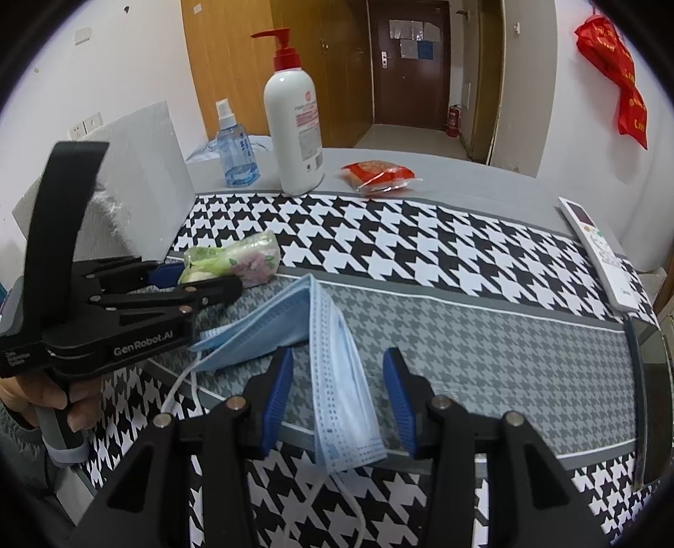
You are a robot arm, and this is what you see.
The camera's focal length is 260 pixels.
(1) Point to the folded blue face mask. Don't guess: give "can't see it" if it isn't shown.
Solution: x=333, y=371
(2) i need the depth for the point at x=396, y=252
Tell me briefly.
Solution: Roughly 209 mm.
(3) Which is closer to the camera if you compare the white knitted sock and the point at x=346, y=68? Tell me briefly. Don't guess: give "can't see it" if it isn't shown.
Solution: can't see it
